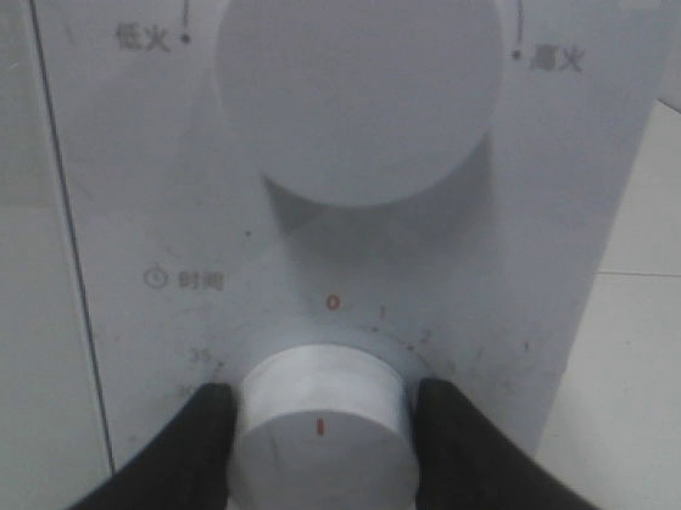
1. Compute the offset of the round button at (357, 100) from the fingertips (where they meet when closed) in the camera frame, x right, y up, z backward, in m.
(0.005, 0.053, 0.042)
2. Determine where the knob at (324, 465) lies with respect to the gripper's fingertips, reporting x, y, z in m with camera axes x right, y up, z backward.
(0.001, -0.004, 0.009)
